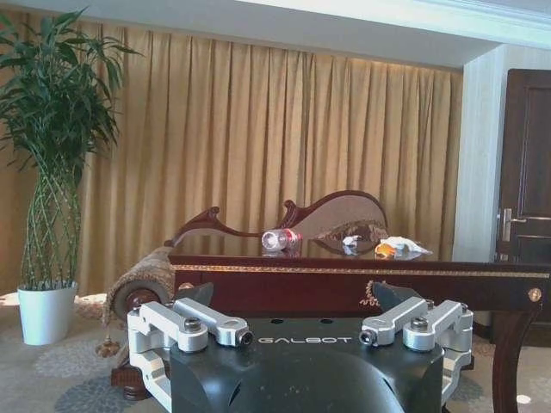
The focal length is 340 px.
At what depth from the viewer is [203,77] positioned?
296.3 cm

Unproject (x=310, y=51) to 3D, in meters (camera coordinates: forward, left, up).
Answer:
(3.115, -0.315, 1.472)

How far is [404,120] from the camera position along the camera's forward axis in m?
3.363

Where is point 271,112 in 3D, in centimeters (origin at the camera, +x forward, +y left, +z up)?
(306.3, 4.2, 88.8)

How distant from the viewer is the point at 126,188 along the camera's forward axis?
288.3cm

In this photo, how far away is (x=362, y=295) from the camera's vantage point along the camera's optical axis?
3.231 ft

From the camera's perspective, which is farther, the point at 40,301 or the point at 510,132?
the point at 510,132

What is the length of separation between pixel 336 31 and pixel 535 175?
1808 mm

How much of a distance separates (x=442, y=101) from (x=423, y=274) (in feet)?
9.843

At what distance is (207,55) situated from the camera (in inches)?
116.66

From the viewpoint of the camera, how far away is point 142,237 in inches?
115.93

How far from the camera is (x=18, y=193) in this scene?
2.704 m

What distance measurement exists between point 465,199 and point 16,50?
337.6cm

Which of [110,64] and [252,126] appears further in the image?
[252,126]

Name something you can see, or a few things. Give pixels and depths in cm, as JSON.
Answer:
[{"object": "table", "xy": [344, 279], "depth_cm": 97.0}, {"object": "bottle", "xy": [281, 240], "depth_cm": 101.1}]

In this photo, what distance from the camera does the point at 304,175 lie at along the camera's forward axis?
3167 mm

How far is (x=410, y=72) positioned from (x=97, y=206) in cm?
317.1

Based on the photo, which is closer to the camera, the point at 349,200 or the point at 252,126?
the point at 349,200
